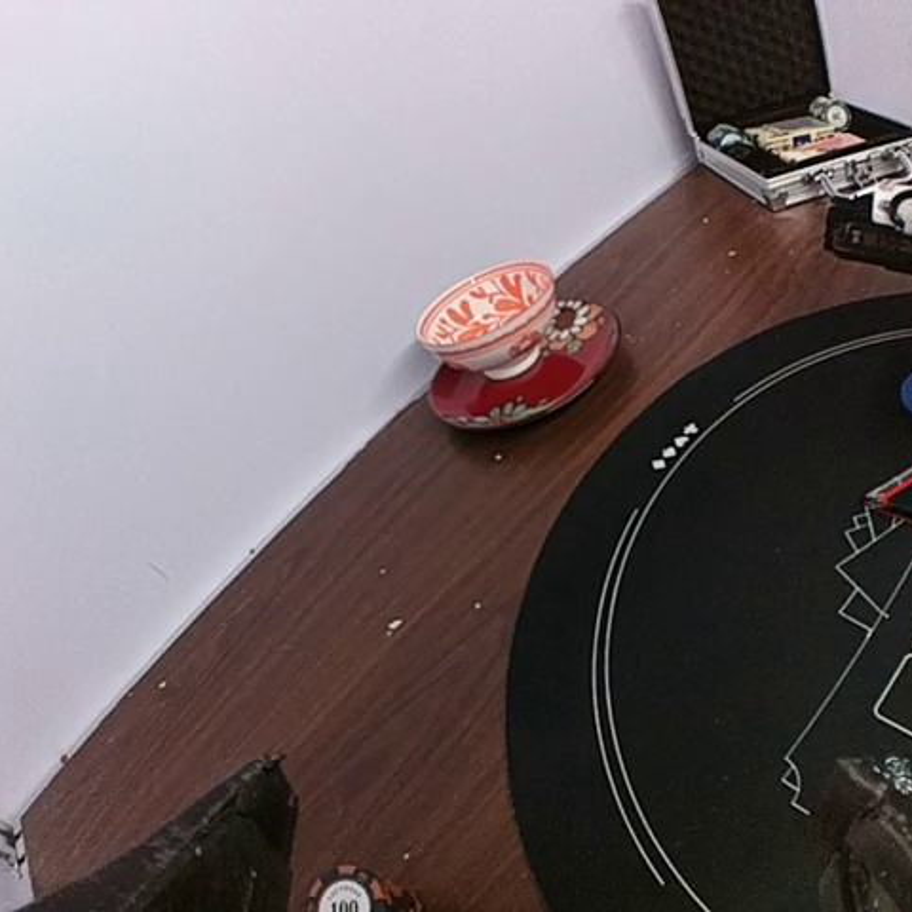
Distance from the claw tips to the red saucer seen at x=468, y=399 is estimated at 16.5 in.
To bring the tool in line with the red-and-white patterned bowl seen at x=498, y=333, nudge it left.
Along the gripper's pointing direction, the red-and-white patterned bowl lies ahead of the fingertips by 14.7 in.
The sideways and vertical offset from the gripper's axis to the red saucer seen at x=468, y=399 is 2.6 in to the left and 2.4 in down.
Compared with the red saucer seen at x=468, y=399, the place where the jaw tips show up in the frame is lower.
